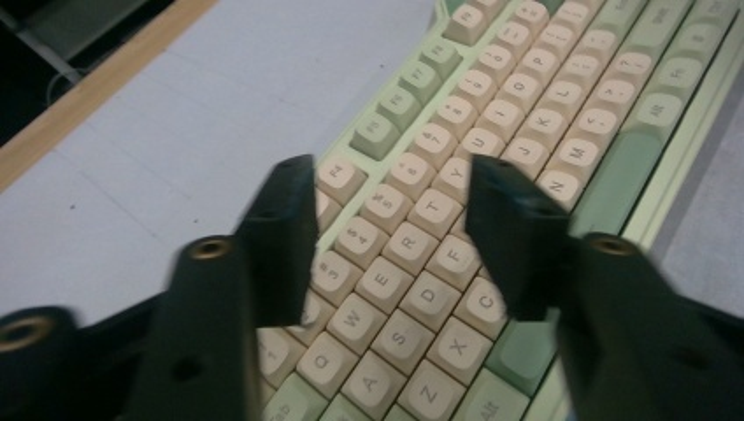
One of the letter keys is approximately 16 mm in width.
